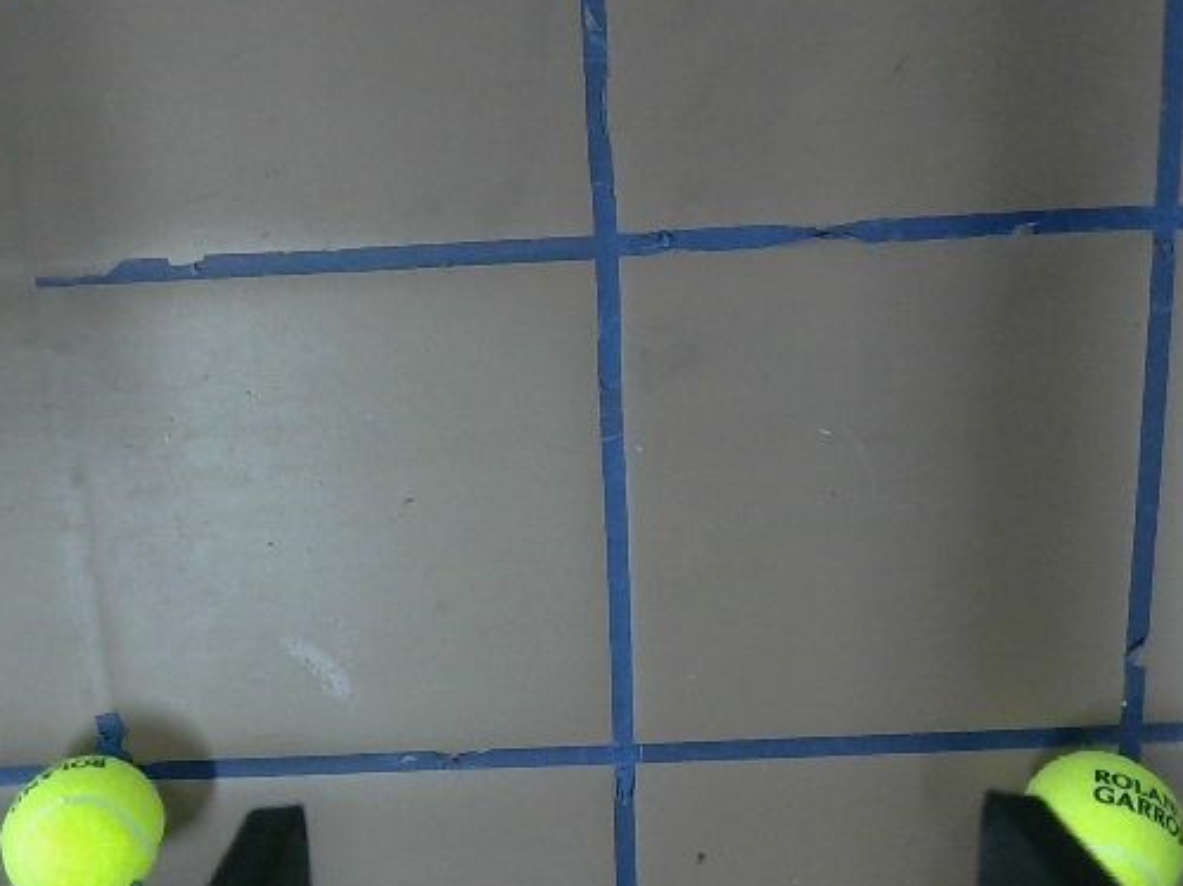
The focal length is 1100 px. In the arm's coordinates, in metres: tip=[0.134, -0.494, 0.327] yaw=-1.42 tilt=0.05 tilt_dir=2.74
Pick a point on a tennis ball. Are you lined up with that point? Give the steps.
Tennis ball: at (84, 830)
Where the gripper would land: (602, 444)
Error right in the image ≈ -0.226 m
Error up in the image ≈ -0.158 m
Image right, in the arm's axes = (cos(yaw), sin(yaw)) = (cos(-1.42), sin(-1.42)) = (0.150, -0.989)
Image up, in the arm's axes = (-sin(yaw), cos(yaw)) = (0.989, 0.150)
Move = error right · image right + error up · image up = -0.226 · (0.150, -0.989) + (-0.158) · (0.989, 0.150) = (-0.190, 0.200) m
Goal = tip + move = (0.134, -0.494) + (-0.190, 0.200) = (-0.056, -0.294) m
Length of the move = √((-0.190)² + 0.200²) = 0.276 m
Lined up (within 0.02 m)? 0.276 ≥ 0.02, so no
